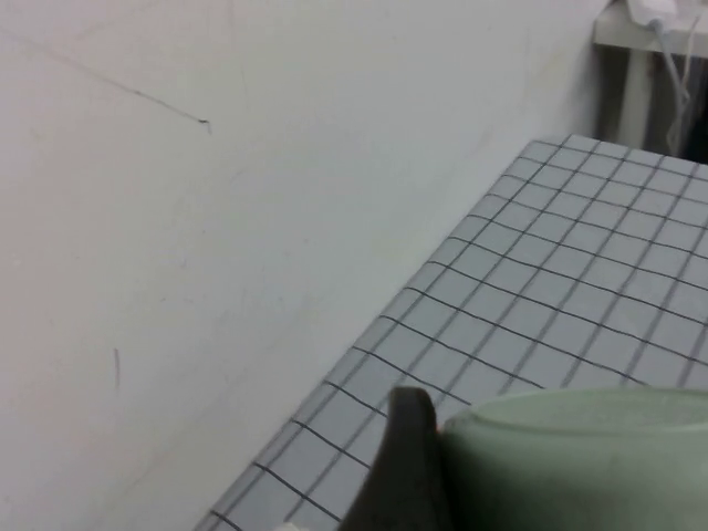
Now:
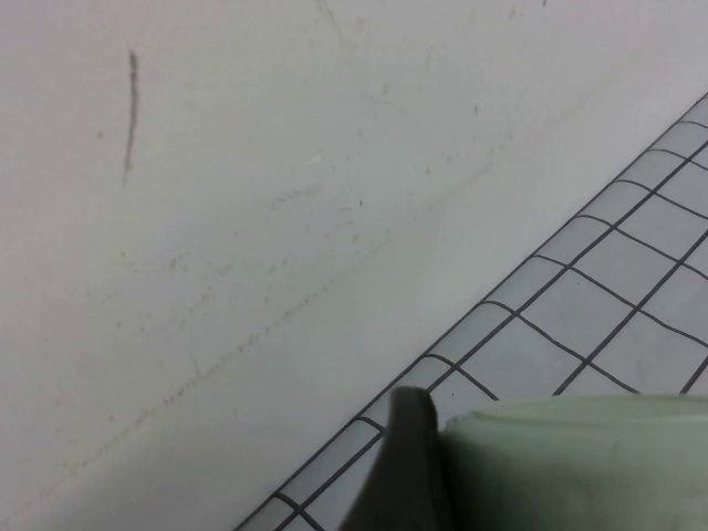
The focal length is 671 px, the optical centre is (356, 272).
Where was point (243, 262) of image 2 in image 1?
[175, 415]
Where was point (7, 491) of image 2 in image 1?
out of view
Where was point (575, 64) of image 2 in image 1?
[351, 258]
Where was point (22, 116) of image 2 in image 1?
[82, 397]
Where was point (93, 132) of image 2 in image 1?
[106, 392]
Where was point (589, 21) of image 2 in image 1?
[352, 238]
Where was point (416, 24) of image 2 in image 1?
[242, 291]
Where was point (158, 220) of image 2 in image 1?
[134, 412]
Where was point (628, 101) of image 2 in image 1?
[405, 253]
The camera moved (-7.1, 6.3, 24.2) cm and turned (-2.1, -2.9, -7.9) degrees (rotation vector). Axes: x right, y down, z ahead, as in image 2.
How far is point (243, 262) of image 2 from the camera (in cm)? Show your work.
Same point in image 1: (175, 415)
Lens distortion: small
Without the rotation = (175, 415) rotated by (2.1, 2.9, 7.9) degrees = (196, 365)
Shift in y = 365 - 262 = 103 px
Pixels from centre = 365 - 272 = 93 px
Depth = (focal length × move down - pixels from centre × move ahead) / shift = (671 × 6.3 - 93 × 24.2) / 103 = (4227.3 - 2250.6) / 103 = 1976.7 / 103 = 19.2 cm
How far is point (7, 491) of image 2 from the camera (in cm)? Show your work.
Same point in image 1: out of view, so can't triangulate
Depth by eye ≈ 17.8 cm
